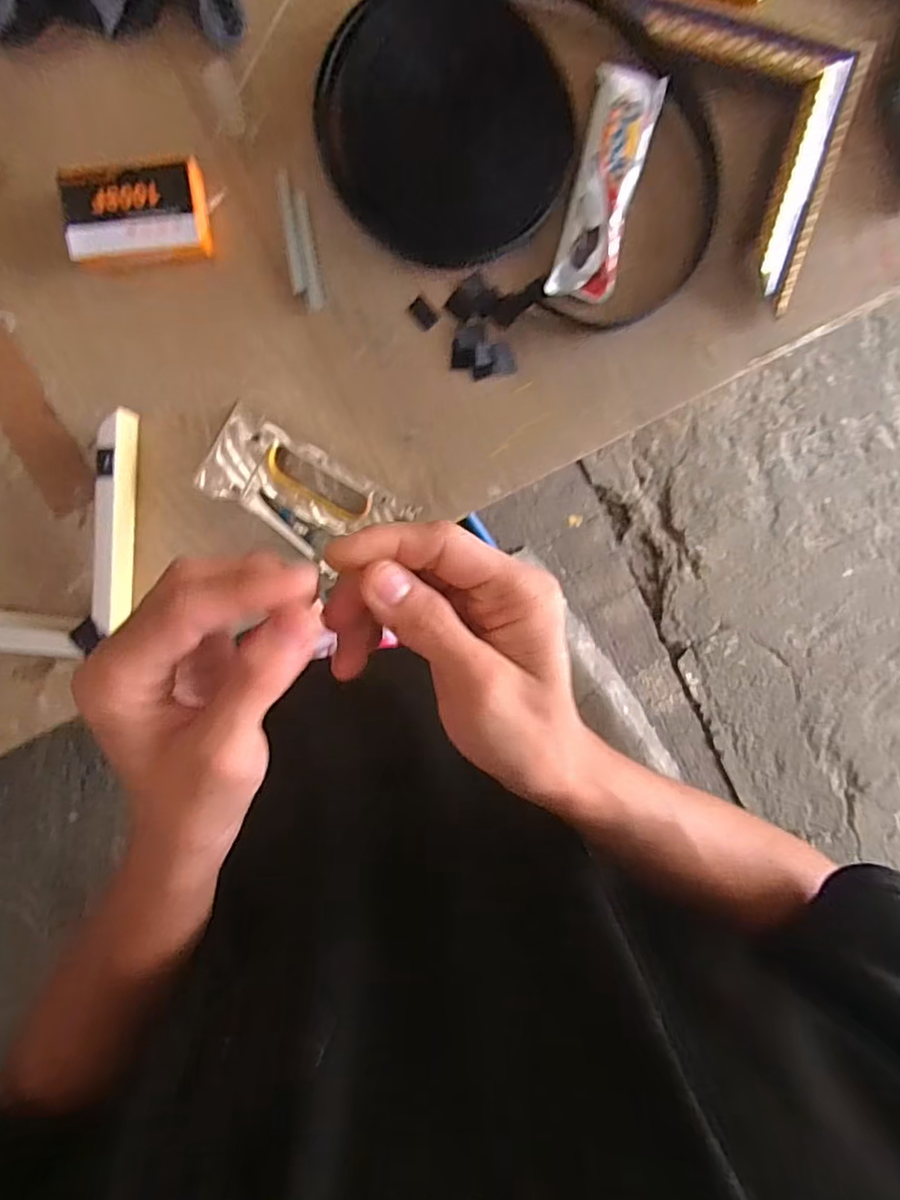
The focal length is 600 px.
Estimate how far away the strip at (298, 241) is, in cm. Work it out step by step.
Edge pixels: (286, 172), (311, 310)
Actual span ≈ 11.4 cm
Apparent span = √((311 - 286)² + (310 - 172)²) = 140 px
Distance from the camera = focal length × actual span / apparent span = 600 × 11.4 / 140 = 48.9 cm
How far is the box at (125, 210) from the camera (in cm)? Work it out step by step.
Edge pixels: (62, 222), (209, 206)
Actual span ≈ 11.7 cm
Apparent span = √((209 - 62)² + (222 - 206)²) = 148 px
Distance from the camera = focal length × actual span / apparent span = 600 × 11.7 / 148 = 47.4 cm
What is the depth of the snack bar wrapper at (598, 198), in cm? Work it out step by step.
Edge pixels: (635, 69), (578, 301)
Actual span ≈ 18.8 cm
Apparent span = √((635 - 578)² + (301 - 69)²) = 239 px
Distance from the camera = focal length × actual span / apparent span = 600 × 18.8 / 239 = 47.2 cm
